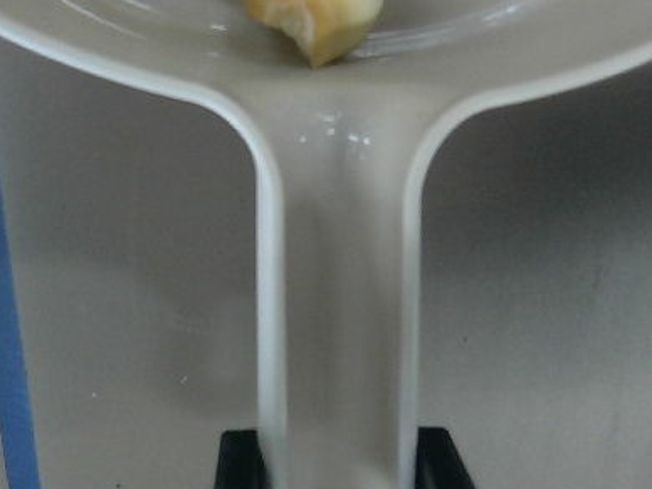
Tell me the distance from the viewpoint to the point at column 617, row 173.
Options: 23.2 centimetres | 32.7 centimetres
23.2 centimetres
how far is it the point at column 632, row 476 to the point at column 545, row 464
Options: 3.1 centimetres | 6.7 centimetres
3.1 centimetres
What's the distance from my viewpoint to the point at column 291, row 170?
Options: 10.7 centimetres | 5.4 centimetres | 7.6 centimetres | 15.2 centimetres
15.2 centimetres
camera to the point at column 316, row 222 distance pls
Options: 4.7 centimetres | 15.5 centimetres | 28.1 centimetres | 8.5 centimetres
15.5 centimetres
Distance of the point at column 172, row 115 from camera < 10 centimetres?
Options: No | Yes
No
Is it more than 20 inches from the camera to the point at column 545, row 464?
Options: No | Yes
No
